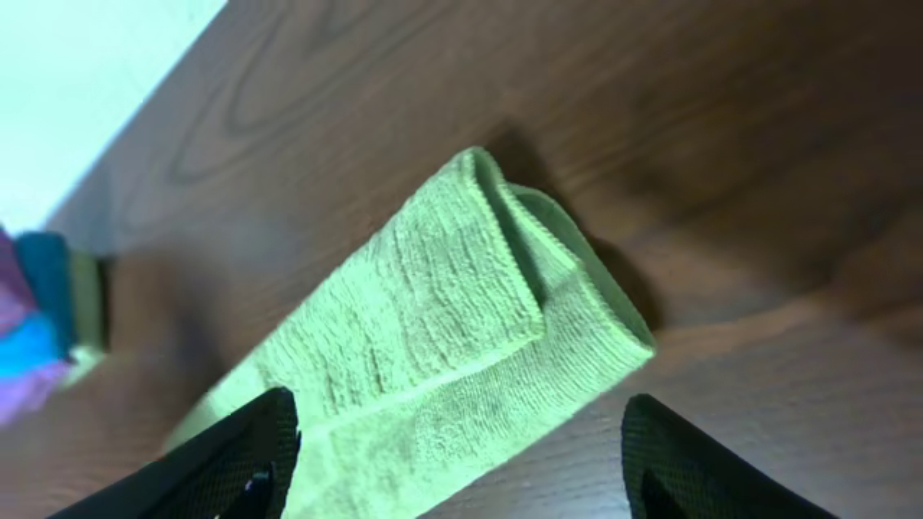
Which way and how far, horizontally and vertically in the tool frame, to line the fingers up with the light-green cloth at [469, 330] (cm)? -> right: 0.4 cm, then down: 3.3 cm
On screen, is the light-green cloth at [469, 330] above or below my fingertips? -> above
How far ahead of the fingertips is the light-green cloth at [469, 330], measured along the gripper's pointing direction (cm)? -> 8.6 cm
